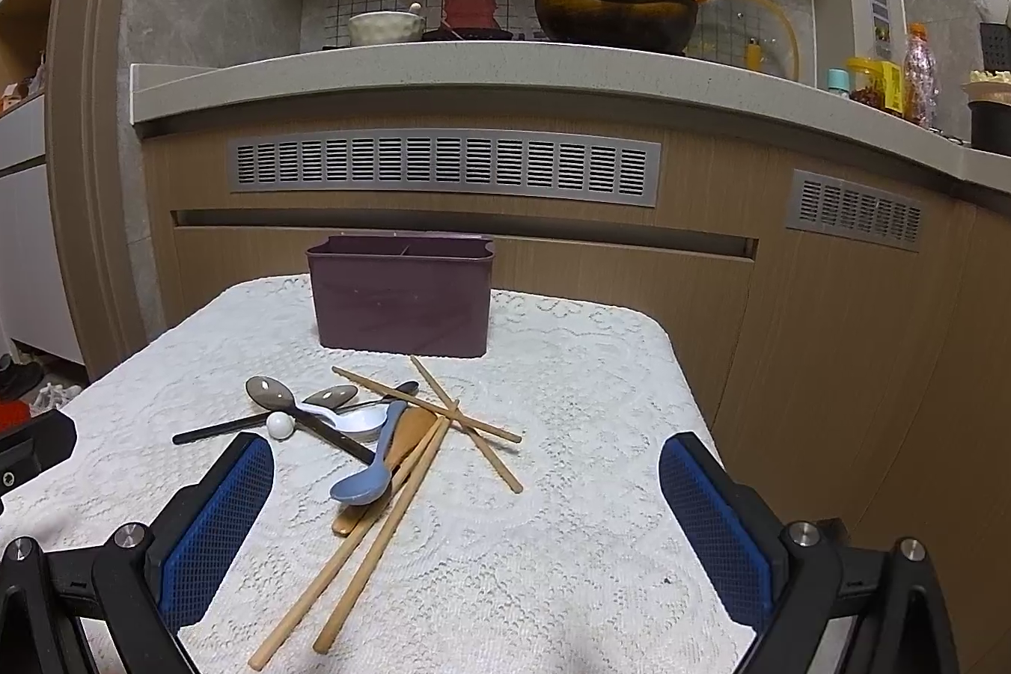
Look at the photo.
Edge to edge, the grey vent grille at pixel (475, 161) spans 7.8 centimetres.
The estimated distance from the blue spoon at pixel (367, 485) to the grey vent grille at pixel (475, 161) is 41.0 centimetres.
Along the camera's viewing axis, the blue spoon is 26.0 centimetres out.
